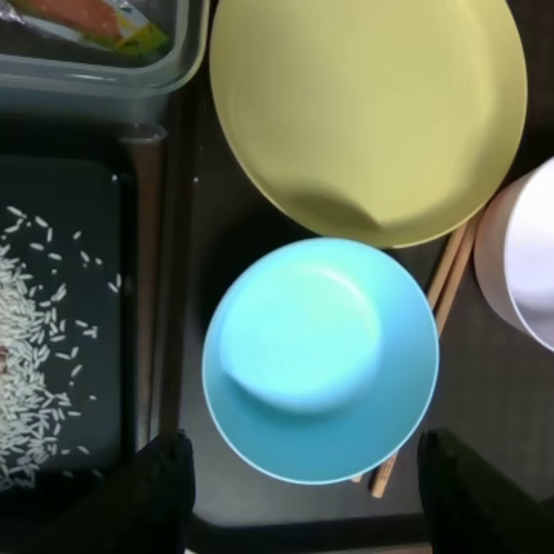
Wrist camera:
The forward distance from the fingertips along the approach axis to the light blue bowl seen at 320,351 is 17 cm.
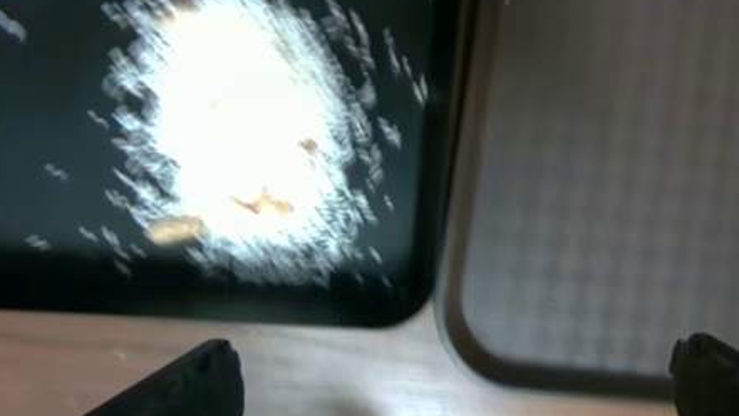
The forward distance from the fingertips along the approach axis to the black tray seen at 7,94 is 18 cm.
